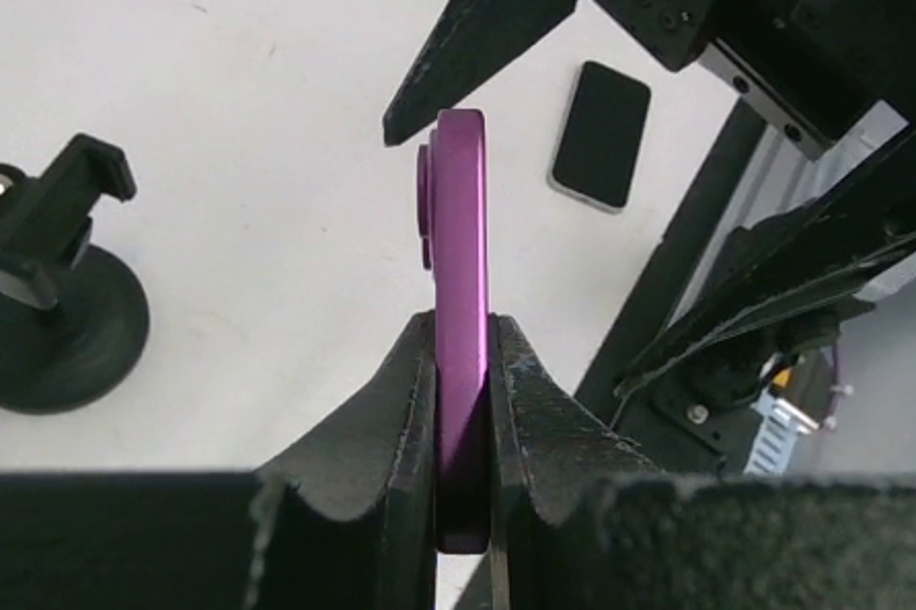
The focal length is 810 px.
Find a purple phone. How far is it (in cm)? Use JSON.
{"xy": [450, 165], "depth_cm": 12.7}
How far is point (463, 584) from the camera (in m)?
0.504
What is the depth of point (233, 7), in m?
0.656
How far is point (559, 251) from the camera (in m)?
0.641
